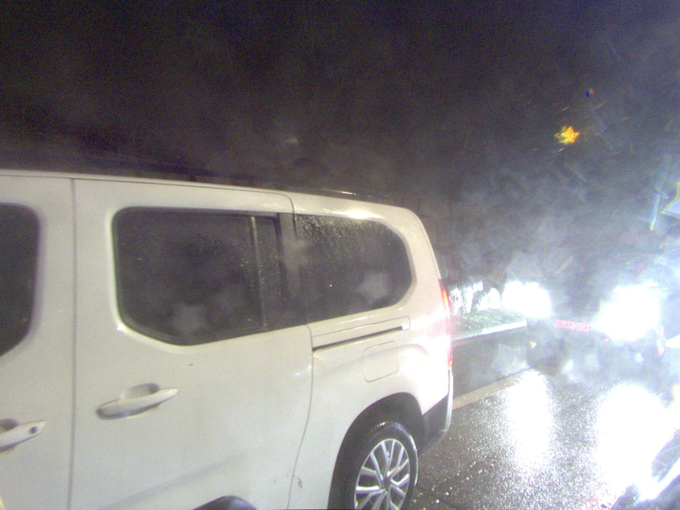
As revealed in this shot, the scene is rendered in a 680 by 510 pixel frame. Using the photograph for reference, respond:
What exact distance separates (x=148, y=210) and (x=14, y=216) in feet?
1.33

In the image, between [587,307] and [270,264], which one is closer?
[270,264]

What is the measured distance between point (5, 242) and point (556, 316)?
6802mm

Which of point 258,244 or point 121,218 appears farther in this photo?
point 258,244

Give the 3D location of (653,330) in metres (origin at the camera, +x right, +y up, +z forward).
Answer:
(4.31, -1.01, 6.01)

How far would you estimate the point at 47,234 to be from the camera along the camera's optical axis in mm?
1278

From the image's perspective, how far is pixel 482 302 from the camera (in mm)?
9973

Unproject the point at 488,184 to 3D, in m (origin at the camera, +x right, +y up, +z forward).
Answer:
(6.29, 2.88, 18.14)

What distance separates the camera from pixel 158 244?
1523 millimetres

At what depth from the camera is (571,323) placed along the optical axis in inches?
250

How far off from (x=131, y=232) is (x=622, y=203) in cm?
3679

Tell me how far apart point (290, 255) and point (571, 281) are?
19.4 feet

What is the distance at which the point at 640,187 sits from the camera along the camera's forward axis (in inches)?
1148

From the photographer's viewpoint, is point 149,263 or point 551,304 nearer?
point 149,263

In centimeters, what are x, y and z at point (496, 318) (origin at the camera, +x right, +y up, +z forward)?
(326, -127, 895)

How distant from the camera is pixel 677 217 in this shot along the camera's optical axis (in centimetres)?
3776

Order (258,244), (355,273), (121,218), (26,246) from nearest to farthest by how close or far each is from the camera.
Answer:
1. (26,246)
2. (121,218)
3. (258,244)
4. (355,273)

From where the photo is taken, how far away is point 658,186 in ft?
101

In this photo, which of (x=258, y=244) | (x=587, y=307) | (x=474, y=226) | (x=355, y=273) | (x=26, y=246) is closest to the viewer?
(x=26, y=246)

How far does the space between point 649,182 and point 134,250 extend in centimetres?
3853

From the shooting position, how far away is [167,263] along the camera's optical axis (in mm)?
1523

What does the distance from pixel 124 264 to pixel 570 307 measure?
21.6 feet

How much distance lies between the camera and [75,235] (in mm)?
1324
